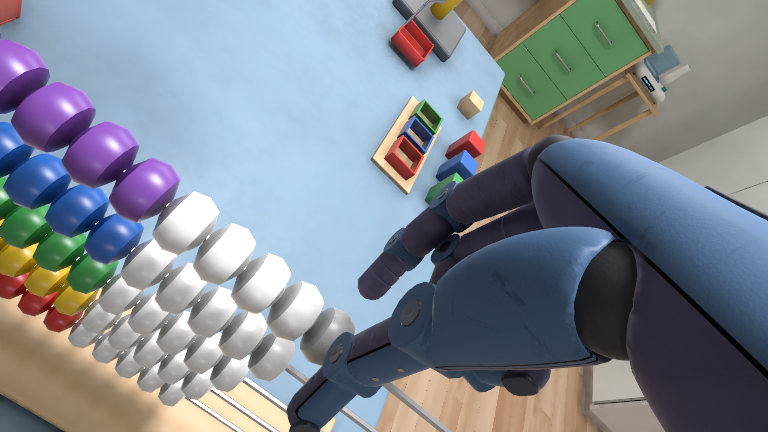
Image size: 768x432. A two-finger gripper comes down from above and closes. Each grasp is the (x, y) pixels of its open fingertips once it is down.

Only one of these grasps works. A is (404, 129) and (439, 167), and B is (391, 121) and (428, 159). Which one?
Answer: B

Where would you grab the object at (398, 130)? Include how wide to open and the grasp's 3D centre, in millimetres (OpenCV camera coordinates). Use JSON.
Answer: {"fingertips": [[391, 121], [428, 159]], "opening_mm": 90, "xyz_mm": [44, -125, 735]}

